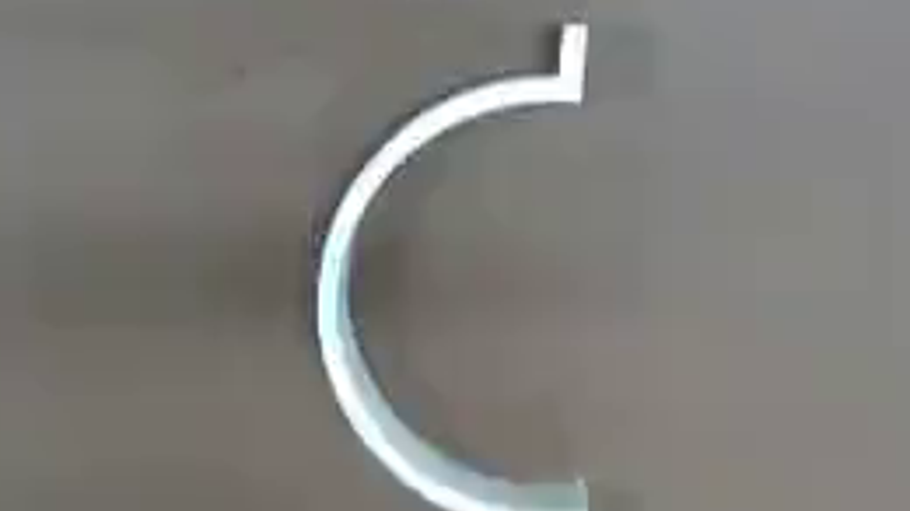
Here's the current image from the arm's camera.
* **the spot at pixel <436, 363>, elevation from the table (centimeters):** 0.0
